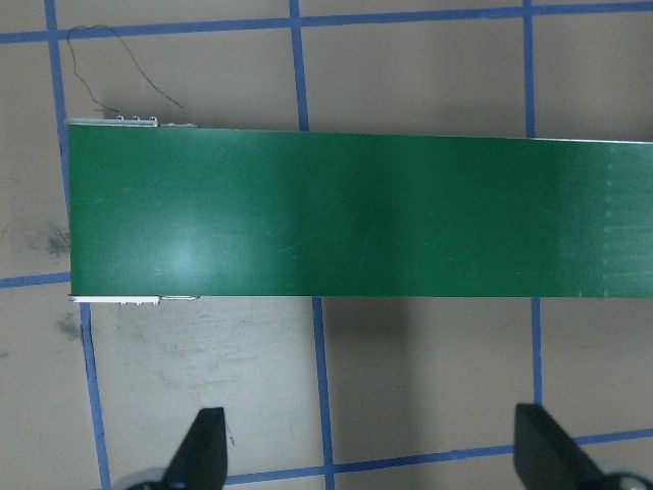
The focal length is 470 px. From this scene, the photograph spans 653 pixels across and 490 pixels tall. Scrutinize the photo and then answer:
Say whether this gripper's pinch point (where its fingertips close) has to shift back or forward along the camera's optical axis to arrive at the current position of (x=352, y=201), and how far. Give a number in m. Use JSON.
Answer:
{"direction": "forward", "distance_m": 0.276}

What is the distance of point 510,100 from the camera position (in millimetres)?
511

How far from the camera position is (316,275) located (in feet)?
1.43

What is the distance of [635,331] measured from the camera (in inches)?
21.36

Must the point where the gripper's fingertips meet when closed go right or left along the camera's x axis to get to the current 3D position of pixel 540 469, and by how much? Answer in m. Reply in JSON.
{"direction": "right", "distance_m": 0.045}

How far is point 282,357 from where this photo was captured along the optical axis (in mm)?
515

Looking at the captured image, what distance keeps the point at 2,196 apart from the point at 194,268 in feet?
0.75

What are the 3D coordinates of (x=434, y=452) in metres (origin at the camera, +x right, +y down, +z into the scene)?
(0.117, 0.237, 0.536)

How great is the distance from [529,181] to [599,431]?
0.32 m

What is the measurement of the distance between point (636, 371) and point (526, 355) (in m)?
0.14

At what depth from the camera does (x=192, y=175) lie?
42.3 cm

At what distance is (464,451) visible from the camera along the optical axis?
0.54 meters

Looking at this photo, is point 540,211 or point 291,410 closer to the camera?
point 540,211

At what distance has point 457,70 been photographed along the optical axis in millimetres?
505

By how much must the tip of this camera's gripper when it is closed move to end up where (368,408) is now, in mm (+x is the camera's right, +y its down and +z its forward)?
(30, 125, 365)

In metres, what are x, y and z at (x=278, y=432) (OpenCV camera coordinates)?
(-0.058, 0.208, 0.521)

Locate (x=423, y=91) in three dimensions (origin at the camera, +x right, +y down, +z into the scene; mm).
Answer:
(99, -163, 504)

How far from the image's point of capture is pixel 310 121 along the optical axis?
0.50m

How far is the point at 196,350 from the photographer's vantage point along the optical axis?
0.51 meters

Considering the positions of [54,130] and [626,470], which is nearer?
[54,130]

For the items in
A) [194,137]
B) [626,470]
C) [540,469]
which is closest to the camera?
[540,469]

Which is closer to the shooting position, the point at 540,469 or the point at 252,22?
the point at 540,469

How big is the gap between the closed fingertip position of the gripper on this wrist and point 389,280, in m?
0.29

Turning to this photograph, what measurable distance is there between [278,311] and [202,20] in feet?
1.02

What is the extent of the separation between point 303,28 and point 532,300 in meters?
0.39

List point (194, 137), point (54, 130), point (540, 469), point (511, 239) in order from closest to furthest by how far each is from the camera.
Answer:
point (540, 469), point (194, 137), point (511, 239), point (54, 130)

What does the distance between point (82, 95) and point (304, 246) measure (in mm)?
279
